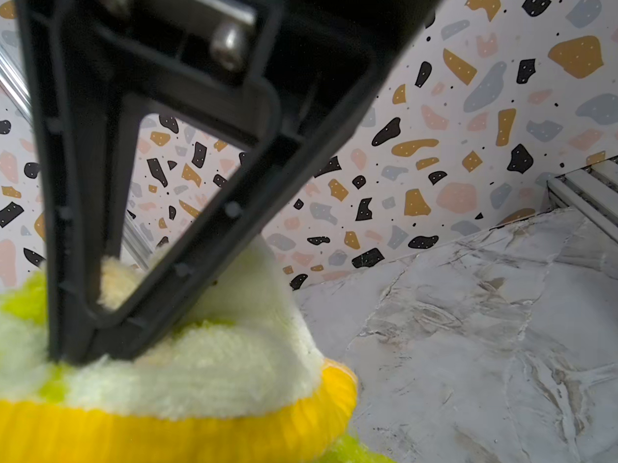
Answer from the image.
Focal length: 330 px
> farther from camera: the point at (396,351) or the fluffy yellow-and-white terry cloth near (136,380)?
The point at (396,351) is deeper.
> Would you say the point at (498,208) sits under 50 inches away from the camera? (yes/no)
yes
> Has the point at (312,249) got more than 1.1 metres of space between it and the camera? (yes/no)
no
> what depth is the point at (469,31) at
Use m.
0.521 metres.
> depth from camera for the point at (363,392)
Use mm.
It's 408 millimetres away.
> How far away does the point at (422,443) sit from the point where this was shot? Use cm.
33.9 centimetres.
